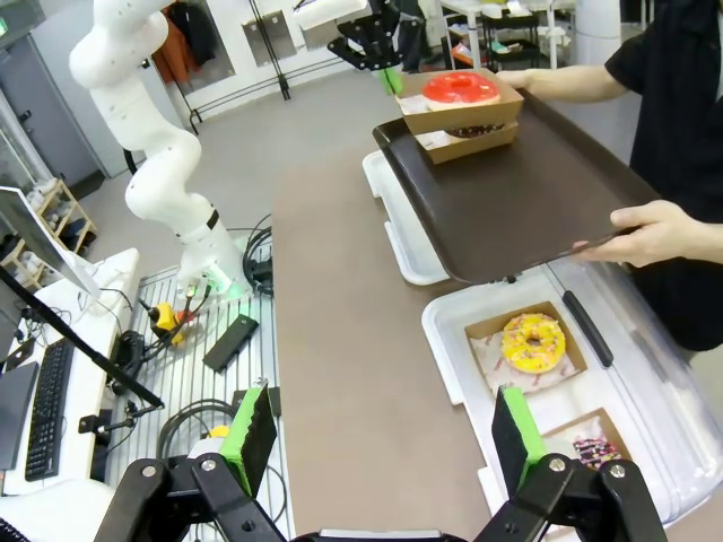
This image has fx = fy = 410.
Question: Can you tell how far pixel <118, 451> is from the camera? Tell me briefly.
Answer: Depth: 0.77 metres.

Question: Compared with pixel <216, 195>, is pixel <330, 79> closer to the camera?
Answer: No

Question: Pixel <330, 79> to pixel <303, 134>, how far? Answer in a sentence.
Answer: The distance is about 1.15 metres.

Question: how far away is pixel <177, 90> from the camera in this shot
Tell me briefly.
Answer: Around 3.54 metres.

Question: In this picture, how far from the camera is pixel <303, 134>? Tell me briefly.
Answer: 3.08 metres.

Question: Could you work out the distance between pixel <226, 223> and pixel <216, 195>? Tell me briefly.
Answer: 0.41 metres or so.

